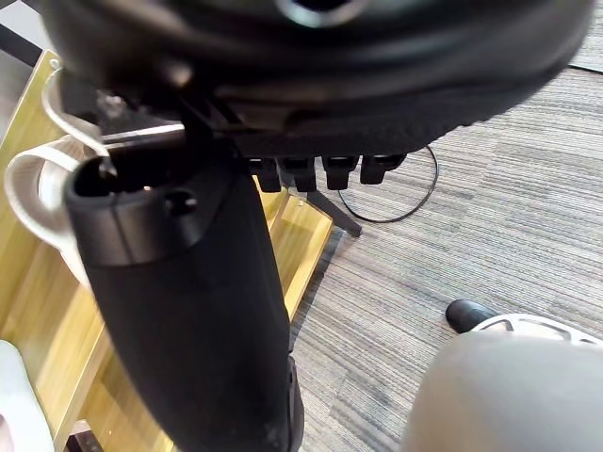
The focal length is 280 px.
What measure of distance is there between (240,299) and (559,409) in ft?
0.54

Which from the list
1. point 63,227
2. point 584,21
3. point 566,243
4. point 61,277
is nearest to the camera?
point 584,21

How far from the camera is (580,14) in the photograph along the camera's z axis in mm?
39

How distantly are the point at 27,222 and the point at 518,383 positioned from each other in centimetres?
39.1

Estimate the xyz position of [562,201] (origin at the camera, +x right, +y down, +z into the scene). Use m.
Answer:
(0.444, -0.051, 0.492)

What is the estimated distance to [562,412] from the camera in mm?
126

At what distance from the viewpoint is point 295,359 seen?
647 mm

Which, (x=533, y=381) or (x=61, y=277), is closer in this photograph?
(x=533, y=381)

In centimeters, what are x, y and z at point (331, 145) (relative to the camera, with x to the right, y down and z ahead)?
(0.5, -1.8, 6.1)

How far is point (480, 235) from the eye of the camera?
537 millimetres

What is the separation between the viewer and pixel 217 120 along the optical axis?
0.05 meters

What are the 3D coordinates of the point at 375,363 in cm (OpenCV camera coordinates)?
(13.4, 26.6, 56.9)

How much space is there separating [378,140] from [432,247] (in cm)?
56.5

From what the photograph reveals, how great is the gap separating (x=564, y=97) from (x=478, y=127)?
15.1 centimetres

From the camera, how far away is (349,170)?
3.93 inches

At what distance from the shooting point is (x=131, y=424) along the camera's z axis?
420mm

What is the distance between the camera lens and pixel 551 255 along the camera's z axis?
48.2cm

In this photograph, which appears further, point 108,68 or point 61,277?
point 61,277

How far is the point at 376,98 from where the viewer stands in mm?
45

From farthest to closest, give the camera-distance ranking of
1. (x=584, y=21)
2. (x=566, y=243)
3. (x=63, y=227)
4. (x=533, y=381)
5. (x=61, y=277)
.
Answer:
(x=566, y=243), (x=61, y=277), (x=63, y=227), (x=533, y=381), (x=584, y=21)

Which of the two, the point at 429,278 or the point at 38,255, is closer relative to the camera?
the point at 38,255

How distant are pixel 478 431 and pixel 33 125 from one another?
0.50m

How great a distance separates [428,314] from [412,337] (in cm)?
5.5
